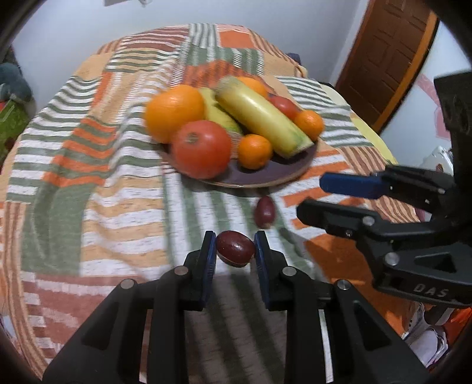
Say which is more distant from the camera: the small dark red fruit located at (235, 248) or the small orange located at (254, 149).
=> small orange
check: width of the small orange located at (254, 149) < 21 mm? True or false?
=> false
